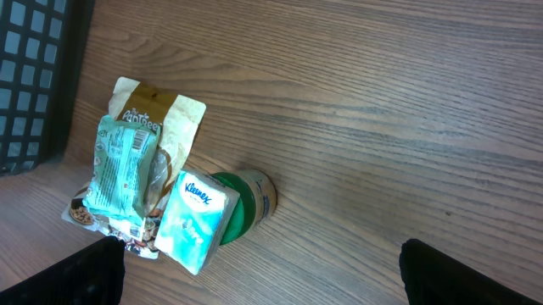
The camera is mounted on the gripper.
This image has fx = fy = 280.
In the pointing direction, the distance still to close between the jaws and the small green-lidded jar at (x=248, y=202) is 13.6 cm.
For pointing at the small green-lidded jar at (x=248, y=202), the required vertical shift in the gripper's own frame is down.
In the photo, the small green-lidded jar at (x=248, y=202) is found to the left of the gripper.
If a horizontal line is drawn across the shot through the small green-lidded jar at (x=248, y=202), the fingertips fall below it.
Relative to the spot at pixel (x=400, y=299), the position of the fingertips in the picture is higher.
